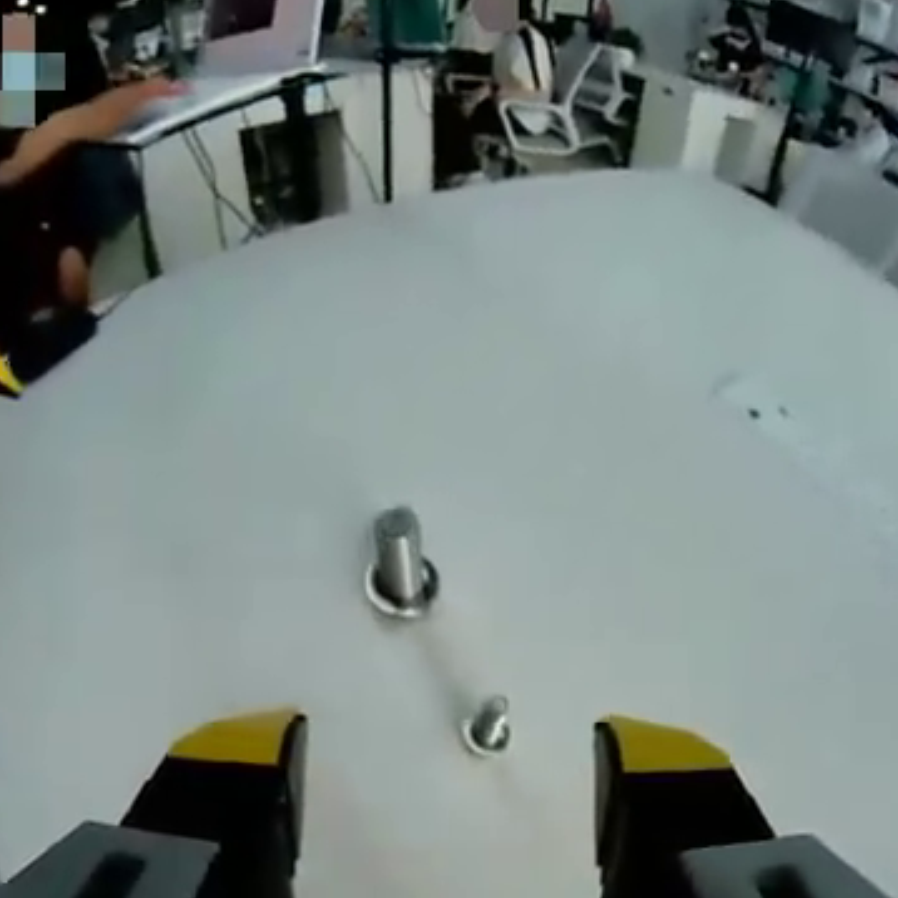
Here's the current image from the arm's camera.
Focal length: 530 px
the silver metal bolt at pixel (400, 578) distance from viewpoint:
0.23 metres.
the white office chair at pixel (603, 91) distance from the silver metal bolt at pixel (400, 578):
3.33 metres.
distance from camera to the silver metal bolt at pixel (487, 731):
0.20 metres.
